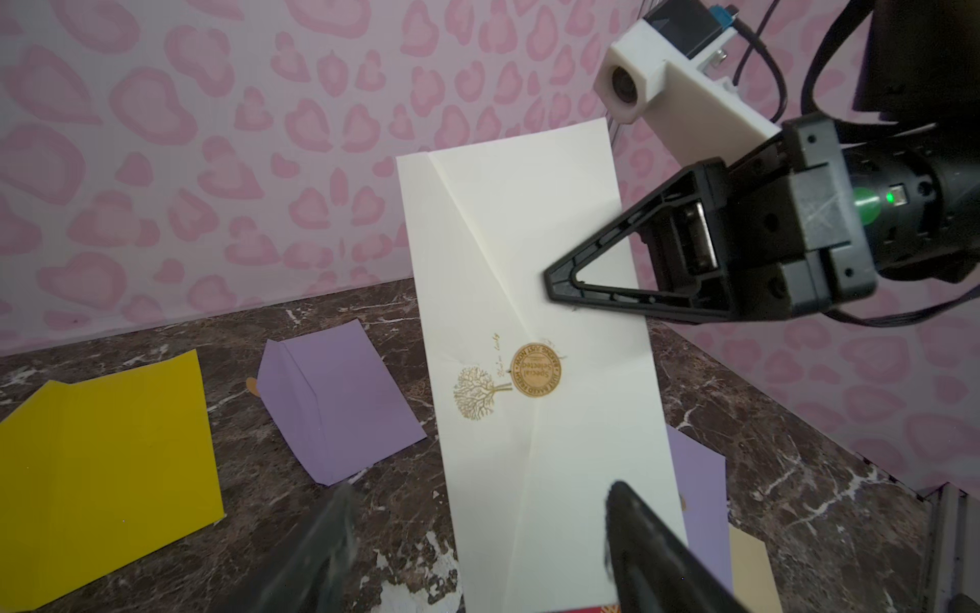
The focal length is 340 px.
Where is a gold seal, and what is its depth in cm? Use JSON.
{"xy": [535, 370], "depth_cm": 16.8}
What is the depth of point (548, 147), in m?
0.177
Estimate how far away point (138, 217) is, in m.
0.417
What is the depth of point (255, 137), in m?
0.443
